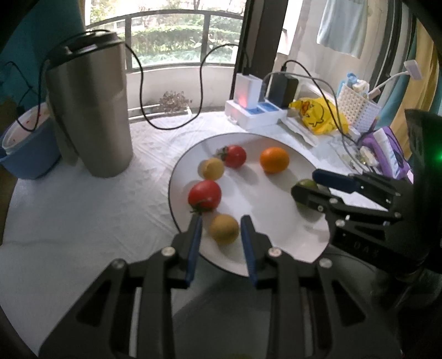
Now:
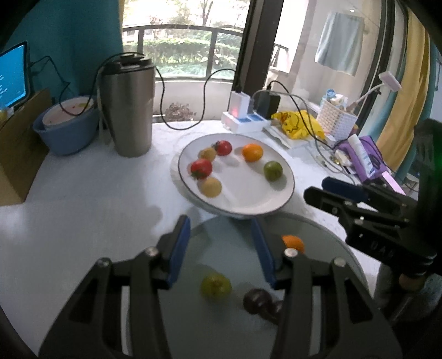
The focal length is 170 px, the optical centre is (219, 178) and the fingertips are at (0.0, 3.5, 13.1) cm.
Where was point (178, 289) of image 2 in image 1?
out of view
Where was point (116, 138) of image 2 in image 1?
[80, 154]
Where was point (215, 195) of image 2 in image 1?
[230, 241]
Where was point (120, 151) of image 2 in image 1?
[91, 170]
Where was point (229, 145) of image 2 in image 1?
[242, 152]
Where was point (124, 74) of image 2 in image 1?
[73, 61]
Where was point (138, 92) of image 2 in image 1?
[97, 83]
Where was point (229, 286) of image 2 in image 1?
out of view
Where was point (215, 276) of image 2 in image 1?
out of view
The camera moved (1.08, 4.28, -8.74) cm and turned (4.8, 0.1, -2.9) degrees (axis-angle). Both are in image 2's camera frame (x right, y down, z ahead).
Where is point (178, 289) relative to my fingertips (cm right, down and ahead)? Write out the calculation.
Match in image 1: out of view, so can't triangulate
Depth by eye ~ 13.8 cm
Right of the camera ~ -4.0 cm
Down from the camera ~ 11.0 cm
Offset = (right, down, depth) - fingertips = (-4.0, 11.0, 13.8) - (0.0, 3.5, 13.1) = (-4.0, 7.5, 0.7) cm
Between the fingers? no
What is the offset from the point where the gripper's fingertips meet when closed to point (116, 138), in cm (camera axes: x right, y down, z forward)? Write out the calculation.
Match in image 1: (80, 154)
Lens distortion: too large to triangulate
Depth by eye ~ 23.5 cm
Right of the camera ~ -16.6 cm
Down from the camera ~ -6.5 cm
Offset = (right, down, depth) - fingertips = (-16.6, -6.5, 23.5) - (0.0, 3.5, 13.1) = (-16.6, -10.0, 10.4) cm
Between the fingers? no
